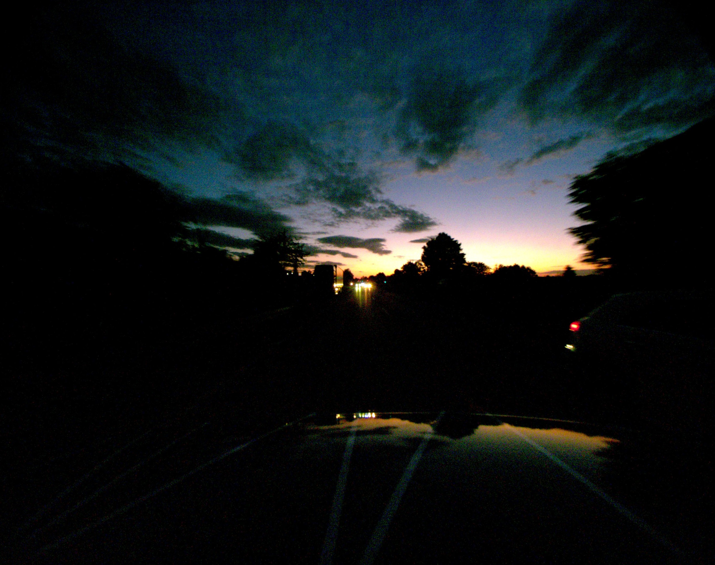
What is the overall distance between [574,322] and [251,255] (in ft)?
135

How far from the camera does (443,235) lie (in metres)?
60.8

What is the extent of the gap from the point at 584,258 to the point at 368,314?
2087 cm

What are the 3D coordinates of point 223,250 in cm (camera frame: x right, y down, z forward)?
(-1464, -374, 2719)

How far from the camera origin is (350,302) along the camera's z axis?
21.5 m

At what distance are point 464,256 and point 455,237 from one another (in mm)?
5733

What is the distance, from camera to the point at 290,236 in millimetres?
42035

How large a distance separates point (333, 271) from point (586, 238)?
947 inches

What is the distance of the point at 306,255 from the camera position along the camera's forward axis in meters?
43.0

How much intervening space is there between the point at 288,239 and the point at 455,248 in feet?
126

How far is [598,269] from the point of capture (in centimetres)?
2182

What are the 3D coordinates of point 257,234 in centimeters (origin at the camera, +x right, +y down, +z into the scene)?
(-1587, -787, 3931)

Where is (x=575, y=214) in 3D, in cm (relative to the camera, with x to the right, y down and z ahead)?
(1777, -577, 2058)

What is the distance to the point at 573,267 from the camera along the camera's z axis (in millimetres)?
34178

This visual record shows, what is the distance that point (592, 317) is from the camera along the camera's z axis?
3122 millimetres

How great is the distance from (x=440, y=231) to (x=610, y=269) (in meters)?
41.7

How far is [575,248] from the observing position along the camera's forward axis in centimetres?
2218

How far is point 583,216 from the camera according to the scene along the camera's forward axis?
2071 cm
